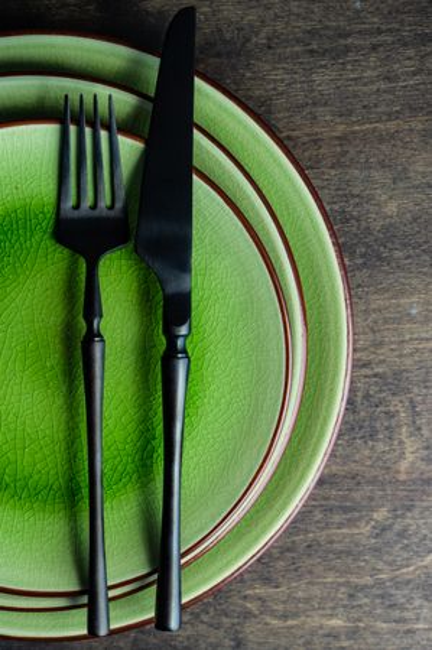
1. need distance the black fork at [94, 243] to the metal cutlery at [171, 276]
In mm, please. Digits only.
34
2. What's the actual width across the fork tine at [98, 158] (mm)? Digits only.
3
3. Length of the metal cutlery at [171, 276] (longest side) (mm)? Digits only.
237
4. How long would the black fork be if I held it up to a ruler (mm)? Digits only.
209
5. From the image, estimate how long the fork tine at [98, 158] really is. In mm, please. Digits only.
43
